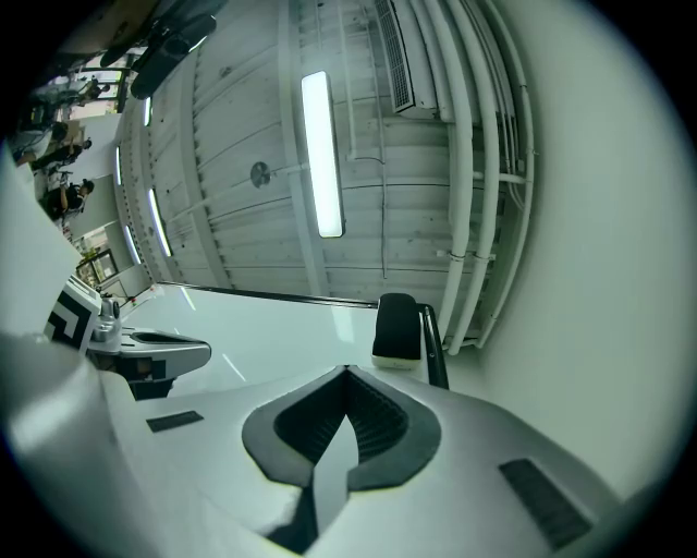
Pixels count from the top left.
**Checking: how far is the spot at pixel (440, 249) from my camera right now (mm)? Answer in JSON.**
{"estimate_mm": 1288}

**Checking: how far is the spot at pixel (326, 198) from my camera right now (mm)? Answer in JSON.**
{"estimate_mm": 1030}

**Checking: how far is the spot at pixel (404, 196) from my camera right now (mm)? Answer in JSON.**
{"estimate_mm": 1176}

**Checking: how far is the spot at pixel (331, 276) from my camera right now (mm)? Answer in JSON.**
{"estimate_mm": 1710}

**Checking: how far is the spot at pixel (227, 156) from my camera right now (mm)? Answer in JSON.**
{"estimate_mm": 1323}

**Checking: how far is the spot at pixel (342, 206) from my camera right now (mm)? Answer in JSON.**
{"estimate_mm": 1062}

